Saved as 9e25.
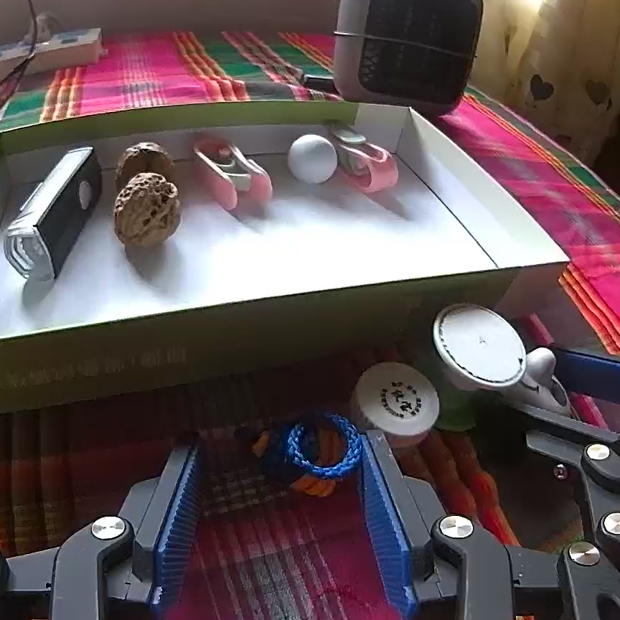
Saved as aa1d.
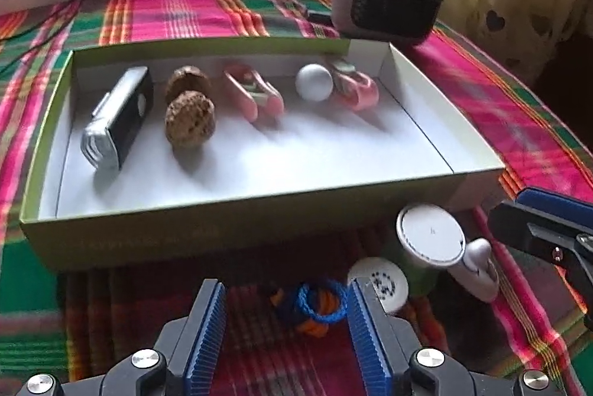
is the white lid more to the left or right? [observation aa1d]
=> right
